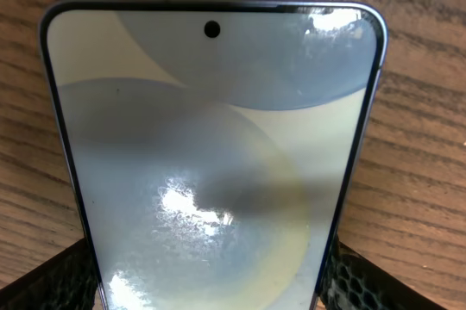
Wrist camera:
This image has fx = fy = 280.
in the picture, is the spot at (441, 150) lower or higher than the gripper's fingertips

higher

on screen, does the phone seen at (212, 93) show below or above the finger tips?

above

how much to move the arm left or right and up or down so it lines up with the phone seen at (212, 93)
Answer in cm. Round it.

right by 0cm; up by 6cm

